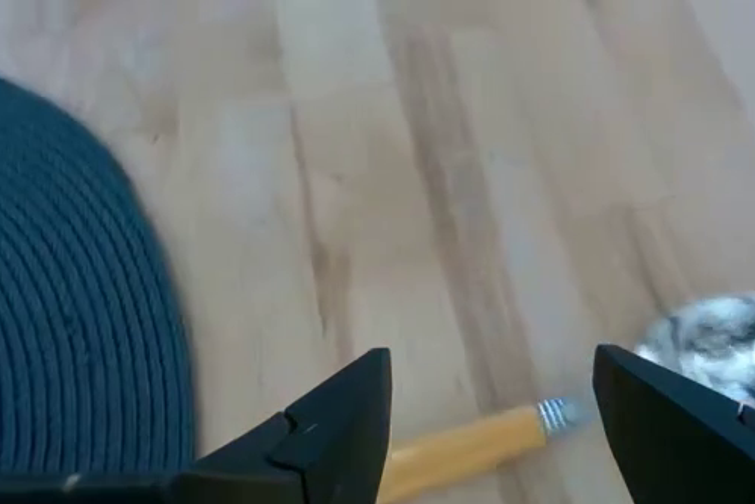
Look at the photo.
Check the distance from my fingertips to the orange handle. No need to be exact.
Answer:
4 cm
